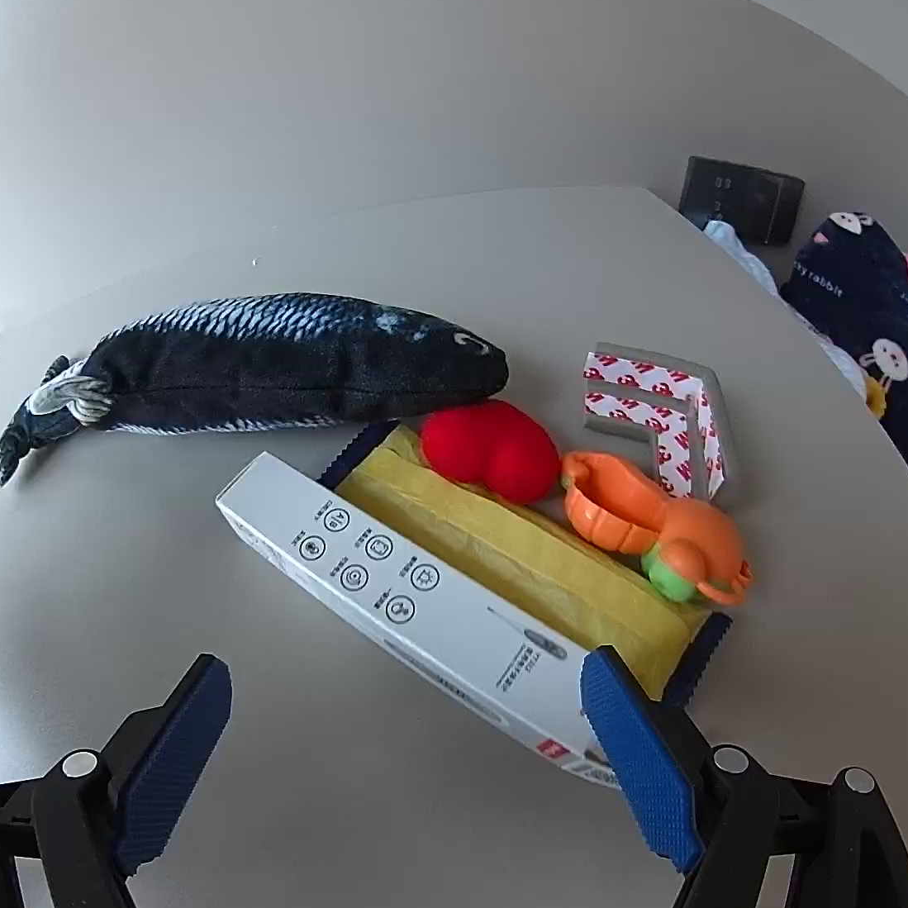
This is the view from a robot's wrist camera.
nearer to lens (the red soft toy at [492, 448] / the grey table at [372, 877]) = The grey table
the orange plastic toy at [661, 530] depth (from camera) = 0.145 metres
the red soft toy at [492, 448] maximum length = 0.049 metres
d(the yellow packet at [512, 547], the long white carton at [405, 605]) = 0.039 metres
